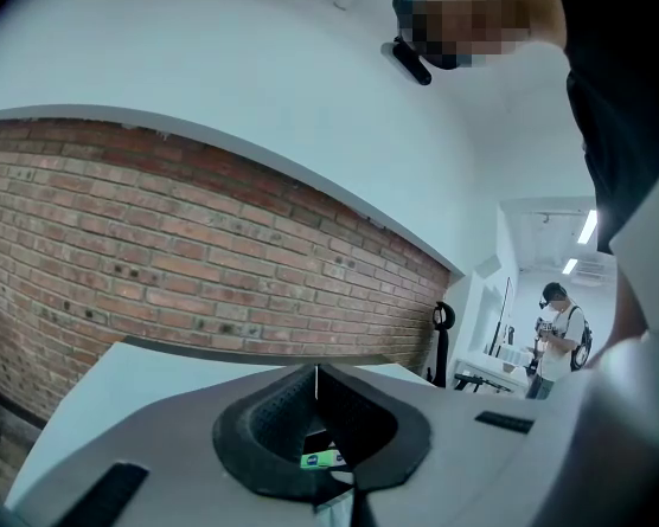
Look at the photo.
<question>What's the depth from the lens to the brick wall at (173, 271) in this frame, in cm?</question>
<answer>44.8 cm.</answer>
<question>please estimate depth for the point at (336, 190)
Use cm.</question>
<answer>62.5 cm.</answer>
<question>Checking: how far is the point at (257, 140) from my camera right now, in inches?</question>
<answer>17.3 in.</answer>
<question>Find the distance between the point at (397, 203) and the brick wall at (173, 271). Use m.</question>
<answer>0.899 m.</answer>
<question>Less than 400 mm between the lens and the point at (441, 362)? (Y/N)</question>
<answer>N.</answer>
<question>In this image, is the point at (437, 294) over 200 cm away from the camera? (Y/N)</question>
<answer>N.</answer>
